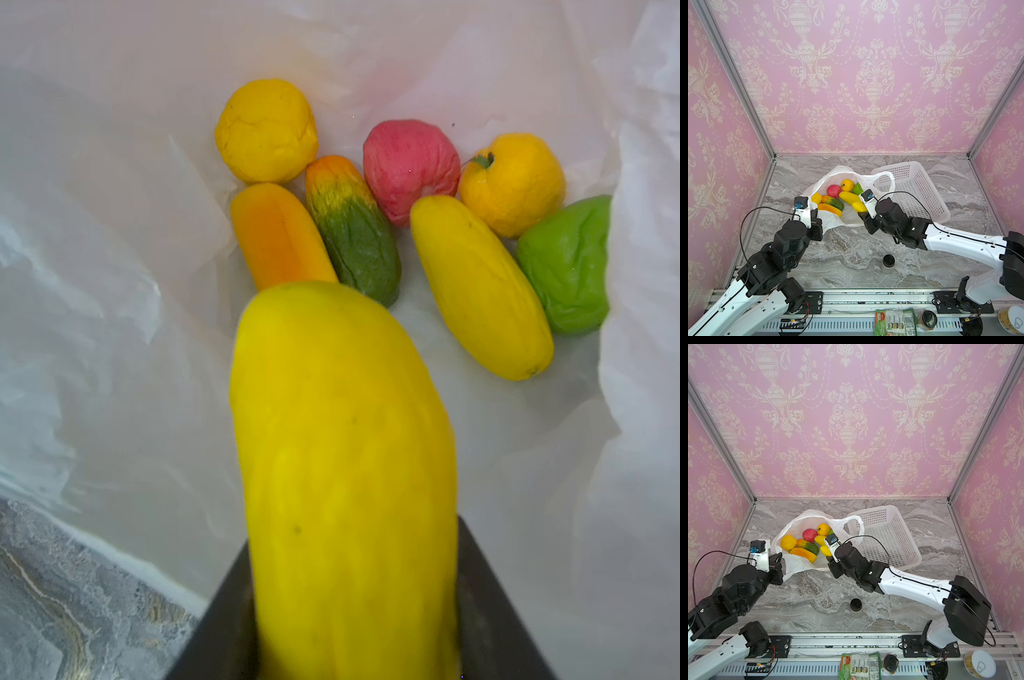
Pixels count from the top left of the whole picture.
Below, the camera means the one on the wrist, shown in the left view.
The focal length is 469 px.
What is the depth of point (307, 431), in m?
0.069
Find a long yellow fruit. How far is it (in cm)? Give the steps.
Pixel: (340, 433)
Opposite edges: (244, 495), (456, 490)
Size in the image = sqrt((456 - 244)^2 + (495 - 490)^2) = 212 px
True size ≈ 3.4 cm
Distance = focal length * true size / size in the image = 469 * 3.4 / 212 = 7.5 cm
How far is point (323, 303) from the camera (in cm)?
8.0
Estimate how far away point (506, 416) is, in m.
0.279
